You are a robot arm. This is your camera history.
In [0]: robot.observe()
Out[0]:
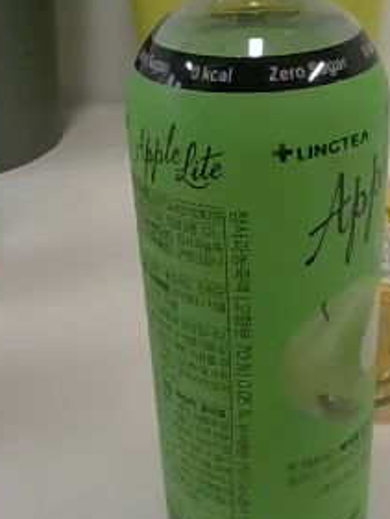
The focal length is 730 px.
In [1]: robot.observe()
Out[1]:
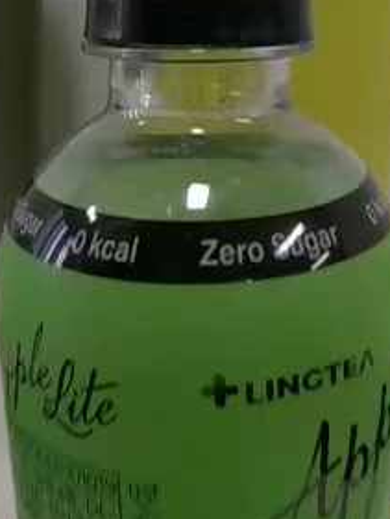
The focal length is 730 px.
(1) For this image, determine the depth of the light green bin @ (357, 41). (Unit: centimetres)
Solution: 36.8
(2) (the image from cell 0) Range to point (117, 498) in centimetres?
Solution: 27.0
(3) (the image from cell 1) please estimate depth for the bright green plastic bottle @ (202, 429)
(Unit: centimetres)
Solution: 8.8
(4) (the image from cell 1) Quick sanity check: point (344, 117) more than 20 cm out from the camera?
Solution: yep
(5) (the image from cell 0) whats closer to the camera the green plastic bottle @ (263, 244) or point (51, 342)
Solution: green plastic bottle @ (263, 244)
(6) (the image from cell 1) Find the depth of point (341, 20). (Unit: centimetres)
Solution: 35.7
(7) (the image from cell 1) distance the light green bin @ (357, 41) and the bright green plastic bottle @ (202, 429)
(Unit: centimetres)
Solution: 32.1
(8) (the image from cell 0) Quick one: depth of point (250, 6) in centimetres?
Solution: 15.0
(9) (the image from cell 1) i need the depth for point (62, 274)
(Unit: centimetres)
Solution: 9.1
